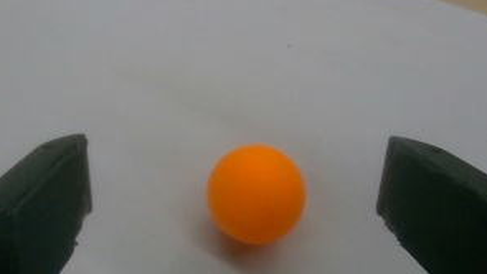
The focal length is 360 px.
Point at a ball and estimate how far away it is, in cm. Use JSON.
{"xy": [256, 193], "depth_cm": 14.0}
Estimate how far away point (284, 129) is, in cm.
20.0
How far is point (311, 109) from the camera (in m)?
0.209
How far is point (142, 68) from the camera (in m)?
0.224
